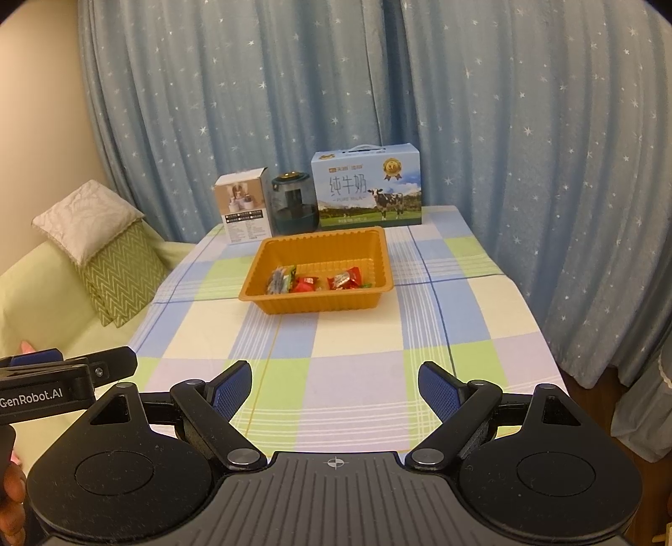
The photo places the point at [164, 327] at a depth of 60.6 cm.
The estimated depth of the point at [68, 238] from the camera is 97.5 cm.
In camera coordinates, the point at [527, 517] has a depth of 3.5 cm.
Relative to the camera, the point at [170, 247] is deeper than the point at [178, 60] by 50.3 cm.
